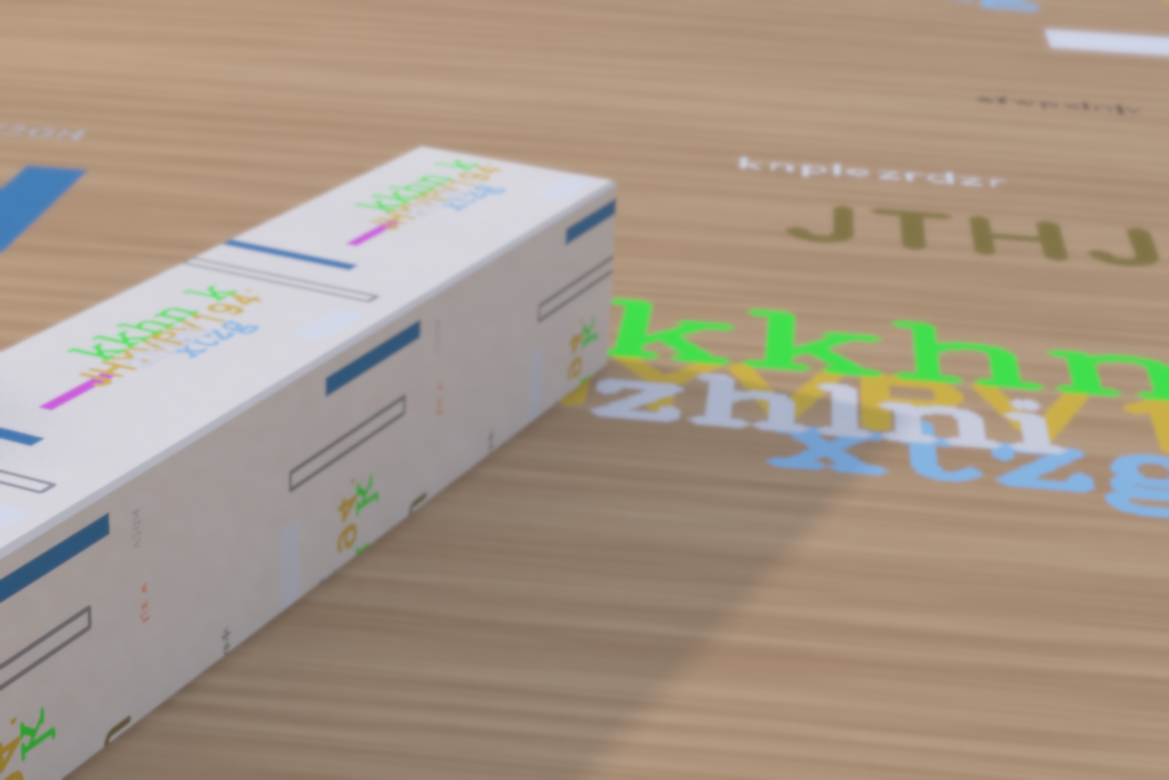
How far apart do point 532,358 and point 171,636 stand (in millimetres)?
114

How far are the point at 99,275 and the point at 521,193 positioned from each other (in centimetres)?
10.7

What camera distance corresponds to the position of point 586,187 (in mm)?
434

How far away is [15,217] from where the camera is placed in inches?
20.49

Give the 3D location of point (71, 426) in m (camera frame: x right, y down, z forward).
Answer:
(-0.069, 0.005, 0.320)

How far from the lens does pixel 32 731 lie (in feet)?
0.976

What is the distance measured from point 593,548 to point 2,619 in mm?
117

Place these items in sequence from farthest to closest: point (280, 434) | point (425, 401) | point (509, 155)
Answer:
1. point (509, 155)
2. point (425, 401)
3. point (280, 434)

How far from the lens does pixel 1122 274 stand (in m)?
0.521

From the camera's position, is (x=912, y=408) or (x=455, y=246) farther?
(x=912, y=408)

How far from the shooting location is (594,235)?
0.434 m

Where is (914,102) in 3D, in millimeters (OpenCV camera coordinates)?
(91, -79, 651)

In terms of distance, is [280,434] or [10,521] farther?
[280,434]

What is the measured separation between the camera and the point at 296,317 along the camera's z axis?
1.192 ft

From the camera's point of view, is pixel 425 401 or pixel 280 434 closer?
pixel 280 434

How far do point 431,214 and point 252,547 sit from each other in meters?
0.094

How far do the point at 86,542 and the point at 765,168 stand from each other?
12.32 inches

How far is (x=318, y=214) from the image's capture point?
0.412 meters

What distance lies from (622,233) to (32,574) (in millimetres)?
259

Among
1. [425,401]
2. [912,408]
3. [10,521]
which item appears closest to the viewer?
[10,521]

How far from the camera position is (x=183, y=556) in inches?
12.70

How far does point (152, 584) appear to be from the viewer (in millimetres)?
317

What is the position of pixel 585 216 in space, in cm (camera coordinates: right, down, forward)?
(0.0, -3.1, 42.9)
